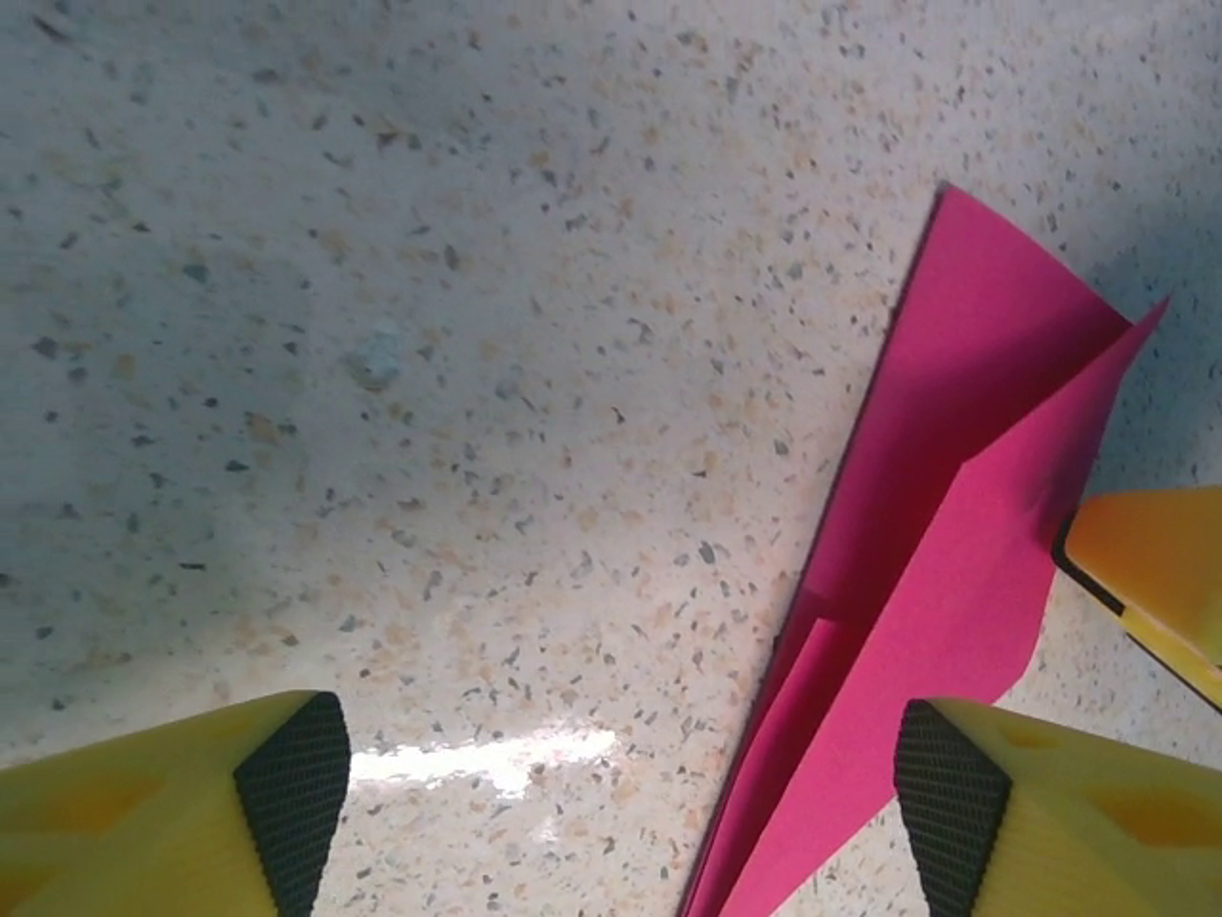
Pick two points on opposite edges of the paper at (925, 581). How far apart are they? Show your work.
Actual size: about 16.0 cm
Opposite edges: (815, 870), (1050, 256)
Size in the image = sqrt((1050 - 815)^2 + (870 - 256)^2) = 657 px
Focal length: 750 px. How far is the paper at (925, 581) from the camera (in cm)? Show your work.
Depth = focal length * actual size / size in the image = 750 * 16.0 / 657 = 18.3 cm
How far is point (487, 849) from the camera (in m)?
0.13
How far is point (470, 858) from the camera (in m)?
0.13
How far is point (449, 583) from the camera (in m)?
0.12
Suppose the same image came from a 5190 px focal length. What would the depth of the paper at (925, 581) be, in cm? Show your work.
Depth = focal length * actual size / size in the image = 5190 * 16.0 / 657 = 126.4 cm
